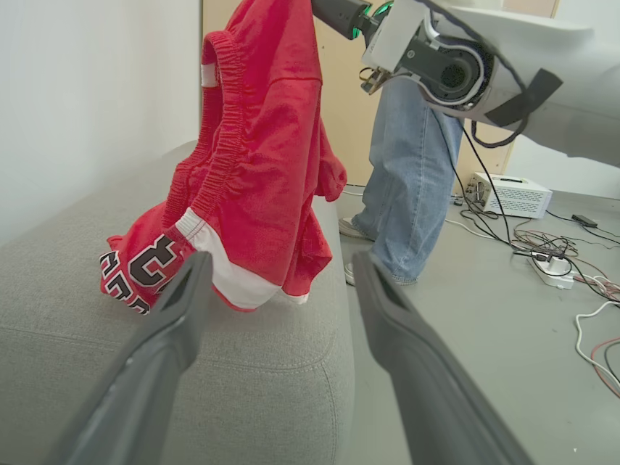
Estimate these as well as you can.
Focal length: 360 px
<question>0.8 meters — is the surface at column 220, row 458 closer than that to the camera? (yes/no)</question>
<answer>Yes</answer>
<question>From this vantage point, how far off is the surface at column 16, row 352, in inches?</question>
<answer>15.4 inches</answer>
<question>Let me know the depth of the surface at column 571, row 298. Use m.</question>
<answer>1.285 meters</answer>
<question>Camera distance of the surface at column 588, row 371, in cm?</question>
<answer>94.5 centimeters</answer>
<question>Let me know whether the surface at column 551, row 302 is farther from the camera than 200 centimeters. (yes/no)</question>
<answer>No</answer>
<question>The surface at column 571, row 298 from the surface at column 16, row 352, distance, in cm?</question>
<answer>157.9 centimeters</answer>
